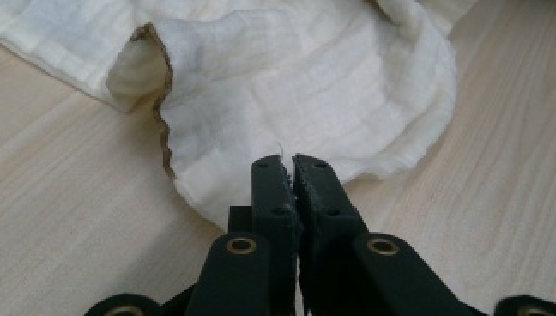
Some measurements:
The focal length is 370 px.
### Please estimate how far the cloth @ (278, 67) lies from point (471, 48).
4.3 inches

### Does the camera see the cloth @ (278, 67) from a shorter distance than point (198, 191)?
no

### Camera-to-point (352, 69) range?
6.7 inches

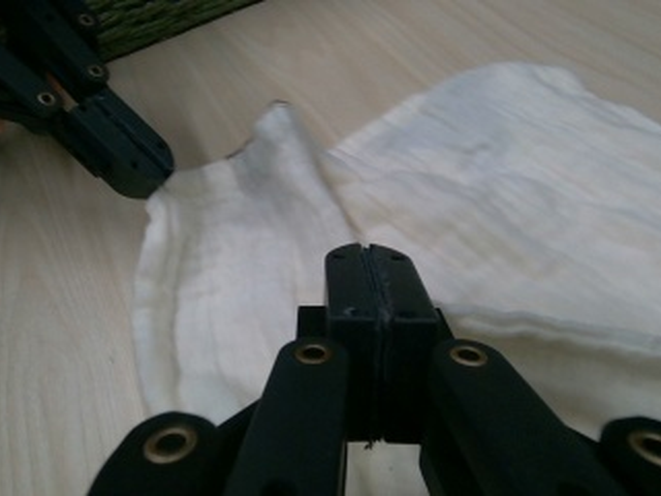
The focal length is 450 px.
### Please estimate how far the cloth @ (523, 187) lies from point (261, 261).
4.7 inches

### Does the camera see point (517, 32) from a shorter distance than point (595, 389)?
no

### Camera-to-point (401, 114) range?
9.2 inches

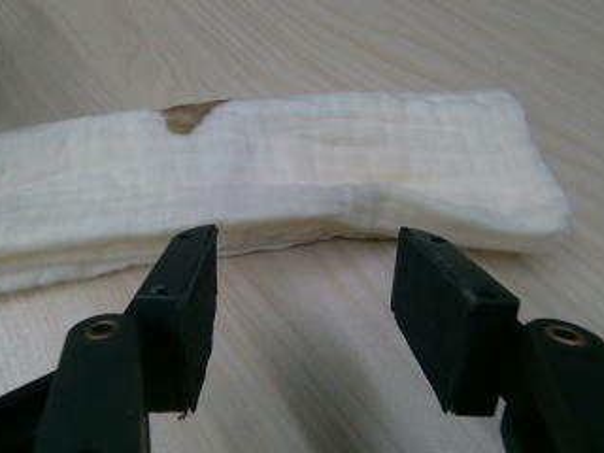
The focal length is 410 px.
### Please estimate how far the small brown stain @ (189, 116) lies from point (442, 159).
3.8 inches

### Does the camera see the small brown stain @ (189, 116) from a shorter distance than point (114, 431)?
no

### Camera-to-point (442, 159) range?
5.9 inches

